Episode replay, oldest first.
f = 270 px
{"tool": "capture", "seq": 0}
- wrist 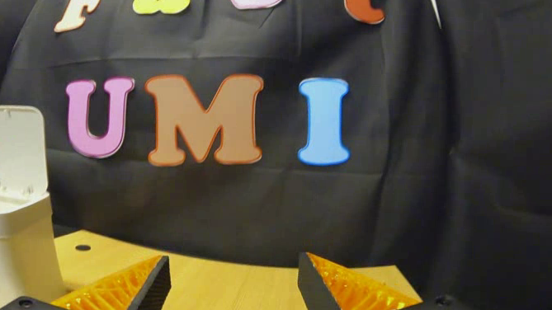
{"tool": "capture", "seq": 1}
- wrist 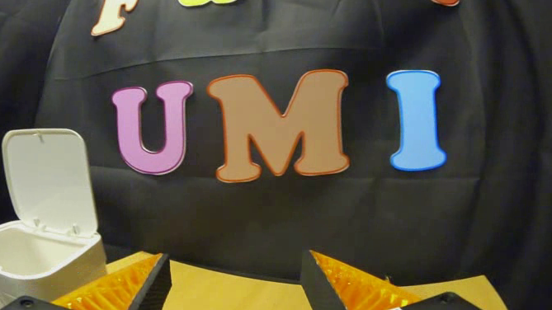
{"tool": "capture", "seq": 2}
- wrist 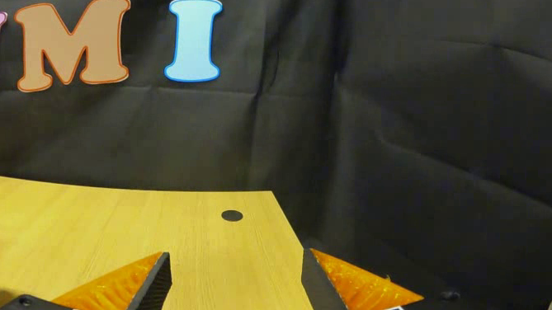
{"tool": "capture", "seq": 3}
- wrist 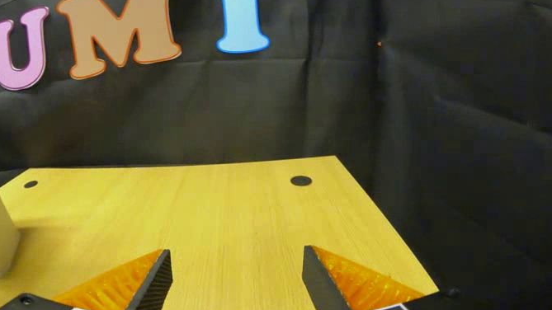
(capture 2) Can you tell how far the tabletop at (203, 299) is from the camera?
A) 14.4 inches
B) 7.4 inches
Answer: A)
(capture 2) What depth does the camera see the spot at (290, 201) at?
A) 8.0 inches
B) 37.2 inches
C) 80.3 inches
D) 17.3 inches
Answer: B)
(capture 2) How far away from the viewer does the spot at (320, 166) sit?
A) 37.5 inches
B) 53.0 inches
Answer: A)
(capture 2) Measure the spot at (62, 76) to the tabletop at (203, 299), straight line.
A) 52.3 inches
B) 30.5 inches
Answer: B)
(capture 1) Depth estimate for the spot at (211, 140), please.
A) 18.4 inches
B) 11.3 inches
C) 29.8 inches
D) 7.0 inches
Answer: C)
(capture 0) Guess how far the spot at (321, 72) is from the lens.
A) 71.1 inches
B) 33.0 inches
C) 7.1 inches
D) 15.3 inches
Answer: B)
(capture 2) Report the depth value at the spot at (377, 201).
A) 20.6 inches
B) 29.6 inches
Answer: B)
